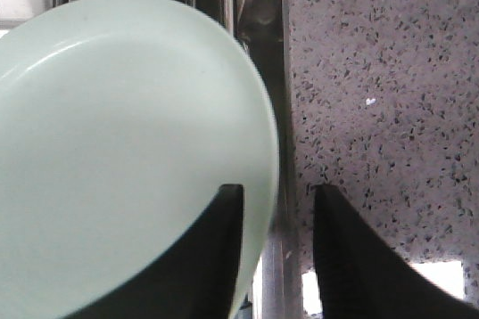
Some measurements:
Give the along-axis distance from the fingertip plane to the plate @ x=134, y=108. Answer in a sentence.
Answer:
For the fingertips to be even with the plate @ x=134, y=108, the arm must advance 9.2 centimetres.
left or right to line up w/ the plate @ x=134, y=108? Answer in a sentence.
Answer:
To center on the plate @ x=134, y=108, the arm must translate left.
